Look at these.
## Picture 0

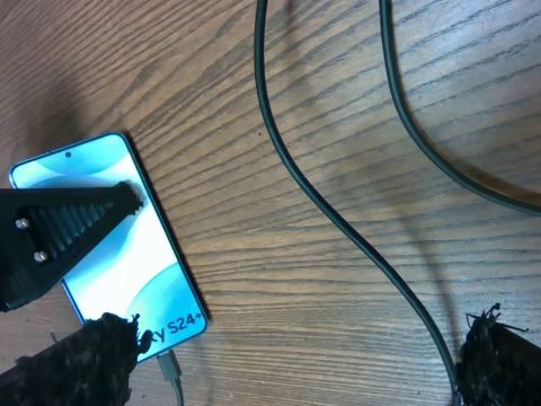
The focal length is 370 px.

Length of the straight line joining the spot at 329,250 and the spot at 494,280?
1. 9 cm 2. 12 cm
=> 1. 9 cm
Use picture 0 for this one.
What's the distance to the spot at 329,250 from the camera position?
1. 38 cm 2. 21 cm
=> 2. 21 cm
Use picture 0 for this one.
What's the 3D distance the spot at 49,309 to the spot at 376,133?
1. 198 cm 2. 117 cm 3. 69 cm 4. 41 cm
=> 4. 41 cm
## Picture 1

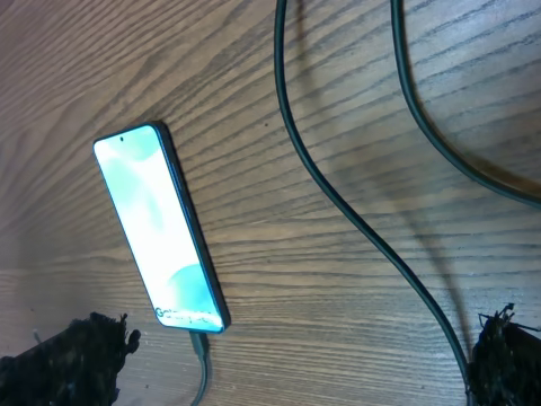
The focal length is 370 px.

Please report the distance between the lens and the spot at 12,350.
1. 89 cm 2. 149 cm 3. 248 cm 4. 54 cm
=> 4. 54 cm
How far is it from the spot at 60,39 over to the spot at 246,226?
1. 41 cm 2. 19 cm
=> 2. 19 cm
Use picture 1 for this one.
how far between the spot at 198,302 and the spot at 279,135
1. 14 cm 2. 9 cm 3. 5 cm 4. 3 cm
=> 1. 14 cm
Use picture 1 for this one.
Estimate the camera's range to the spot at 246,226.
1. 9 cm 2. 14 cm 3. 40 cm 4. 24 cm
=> 4. 24 cm
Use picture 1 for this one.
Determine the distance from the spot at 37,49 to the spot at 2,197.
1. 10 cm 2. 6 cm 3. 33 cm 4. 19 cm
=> 4. 19 cm
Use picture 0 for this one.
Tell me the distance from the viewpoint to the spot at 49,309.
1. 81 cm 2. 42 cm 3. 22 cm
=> 2. 42 cm
